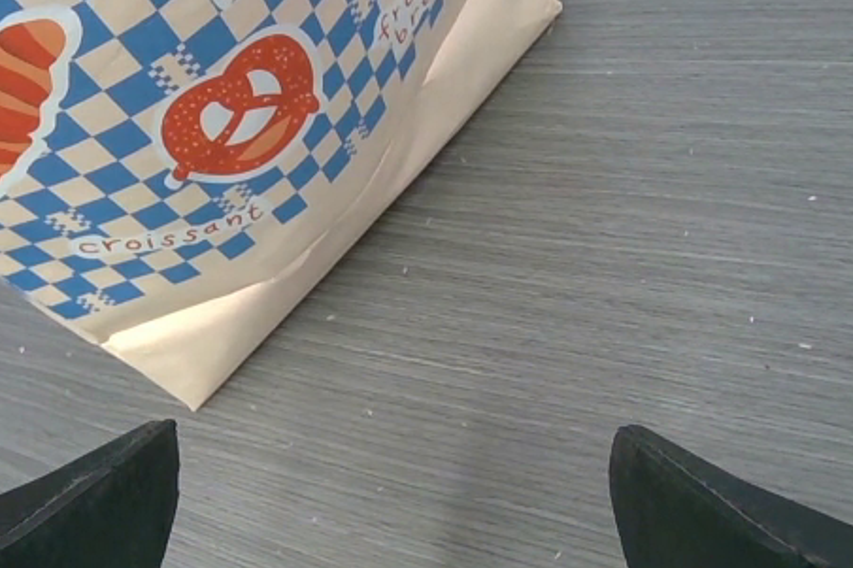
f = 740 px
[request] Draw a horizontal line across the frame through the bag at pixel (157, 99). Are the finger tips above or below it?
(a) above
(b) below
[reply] b
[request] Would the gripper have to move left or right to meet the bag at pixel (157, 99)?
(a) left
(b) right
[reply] a
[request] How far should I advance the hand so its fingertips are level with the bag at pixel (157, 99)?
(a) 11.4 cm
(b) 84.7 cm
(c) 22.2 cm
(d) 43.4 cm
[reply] a
